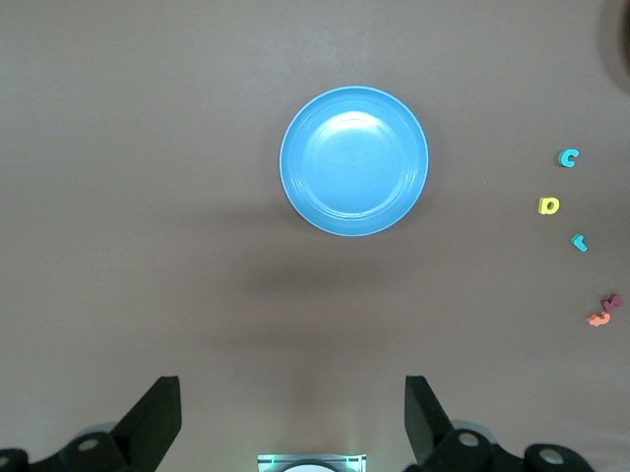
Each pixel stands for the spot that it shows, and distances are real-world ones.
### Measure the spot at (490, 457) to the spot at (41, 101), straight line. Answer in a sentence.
In the real scene, the spot at (490, 457) and the spot at (41, 101) are separated by 62.7 centimeters, point to point.

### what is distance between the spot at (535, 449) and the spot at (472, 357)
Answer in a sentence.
Measured in 3D, the distance from the spot at (535, 449) to the spot at (472, 357) is 57.0 centimeters.

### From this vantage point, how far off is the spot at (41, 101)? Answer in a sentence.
Along the camera's viewing axis, the spot at (41, 101) is 50.4 centimeters out.

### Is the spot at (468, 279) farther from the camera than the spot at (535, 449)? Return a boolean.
true

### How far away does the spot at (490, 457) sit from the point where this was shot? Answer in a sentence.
As far as I can tell, the spot at (490, 457) is 9.8 centimeters from the camera.

